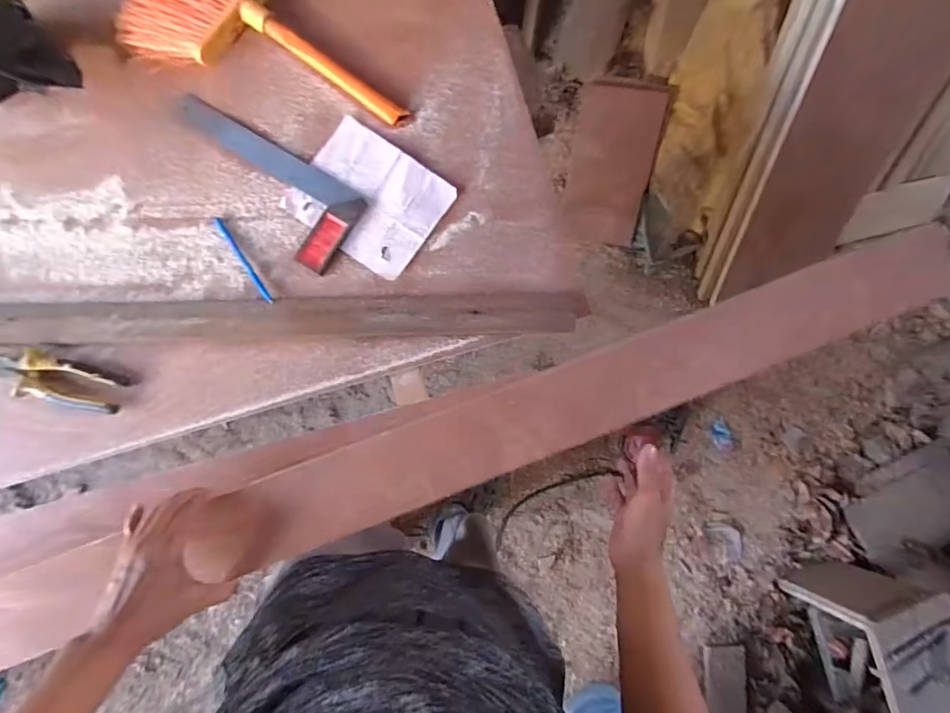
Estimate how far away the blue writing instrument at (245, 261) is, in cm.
62.3
